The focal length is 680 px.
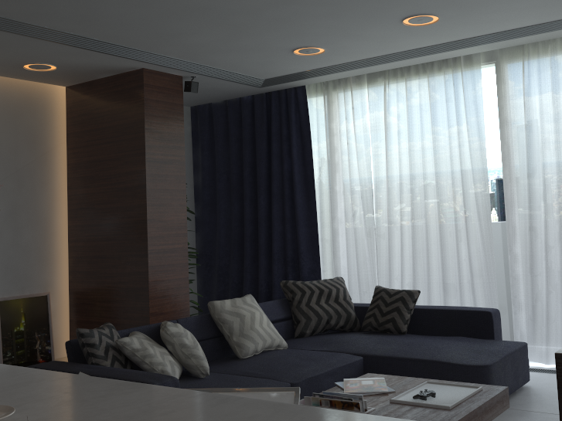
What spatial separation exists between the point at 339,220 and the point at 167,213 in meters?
1.69

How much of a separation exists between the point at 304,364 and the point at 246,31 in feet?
7.47

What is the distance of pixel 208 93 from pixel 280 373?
3504 millimetres

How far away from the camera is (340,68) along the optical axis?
5.93 m

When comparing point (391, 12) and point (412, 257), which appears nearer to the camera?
point (391, 12)

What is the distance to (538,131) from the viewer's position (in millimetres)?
5372

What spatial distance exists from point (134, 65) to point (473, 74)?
283 centimetres

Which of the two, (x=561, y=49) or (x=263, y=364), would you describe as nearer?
(x=263, y=364)

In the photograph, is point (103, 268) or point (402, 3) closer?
point (402, 3)

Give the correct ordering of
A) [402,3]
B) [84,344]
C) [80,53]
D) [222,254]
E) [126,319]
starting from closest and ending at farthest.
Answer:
[84,344] → [402,3] → [80,53] → [126,319] → [222,254]

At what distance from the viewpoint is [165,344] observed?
14.5 feet

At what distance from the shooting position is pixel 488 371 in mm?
4185

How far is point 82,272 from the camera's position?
6139mm

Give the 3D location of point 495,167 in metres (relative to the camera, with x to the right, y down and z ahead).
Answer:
(1.81, -0.37, 5.71)

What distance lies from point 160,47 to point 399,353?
2.78 m

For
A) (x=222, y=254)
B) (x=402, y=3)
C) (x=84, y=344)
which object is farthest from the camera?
(x=222, y=254)

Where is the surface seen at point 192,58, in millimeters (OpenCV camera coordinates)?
(-702, -1214, 5407)

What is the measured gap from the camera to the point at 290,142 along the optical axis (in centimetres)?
684

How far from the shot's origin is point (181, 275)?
19.4 feet

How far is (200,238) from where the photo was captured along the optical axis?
7.49 m

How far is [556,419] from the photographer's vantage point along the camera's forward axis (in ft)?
13.0

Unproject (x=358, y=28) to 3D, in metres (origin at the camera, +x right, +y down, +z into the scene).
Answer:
(0.55, -1.28, 4.74)

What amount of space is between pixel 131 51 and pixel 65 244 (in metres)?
2.14
